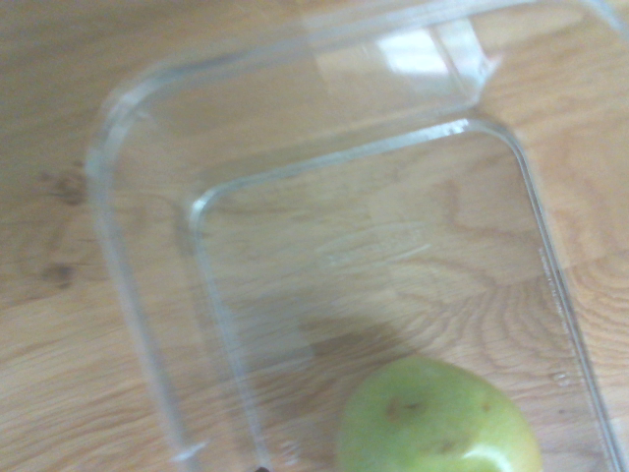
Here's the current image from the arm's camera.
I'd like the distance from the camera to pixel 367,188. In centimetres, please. Around 28.8cm
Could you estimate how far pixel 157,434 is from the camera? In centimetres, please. Around 26.6cm
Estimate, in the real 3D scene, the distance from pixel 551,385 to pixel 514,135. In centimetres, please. Around 12.1cm
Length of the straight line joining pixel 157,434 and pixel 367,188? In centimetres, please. Around 14.8cm
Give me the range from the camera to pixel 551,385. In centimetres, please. Around 28.5cm
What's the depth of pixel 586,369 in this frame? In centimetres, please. Around 28.7cm
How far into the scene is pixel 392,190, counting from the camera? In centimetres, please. Around 28.9cm
